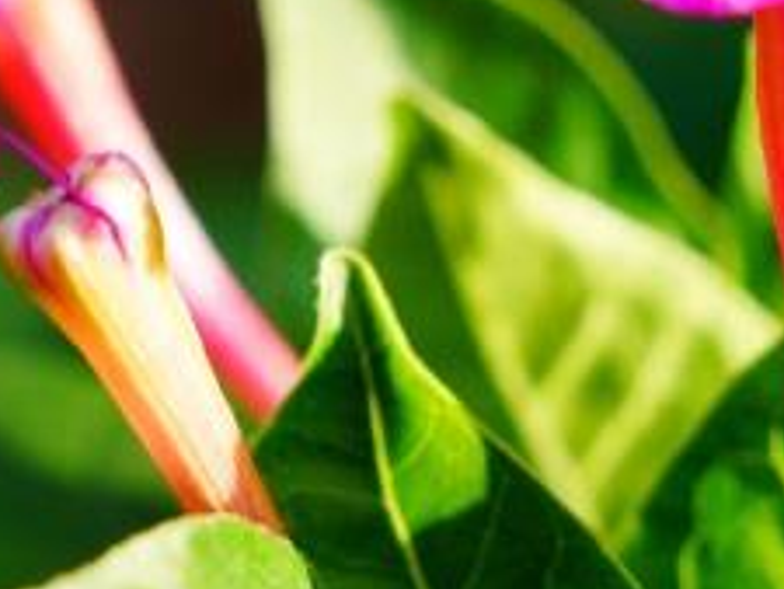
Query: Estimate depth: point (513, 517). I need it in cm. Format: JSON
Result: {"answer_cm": 17.8}
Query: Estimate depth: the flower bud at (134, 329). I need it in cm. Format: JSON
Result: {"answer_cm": 17.7}
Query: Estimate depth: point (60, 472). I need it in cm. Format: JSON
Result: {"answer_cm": 24.7}
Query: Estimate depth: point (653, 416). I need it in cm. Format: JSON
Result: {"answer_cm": 20.3}
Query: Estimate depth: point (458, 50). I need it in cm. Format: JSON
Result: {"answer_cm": 22.4}
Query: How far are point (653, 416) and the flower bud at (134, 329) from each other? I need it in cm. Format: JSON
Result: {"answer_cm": 3.3}
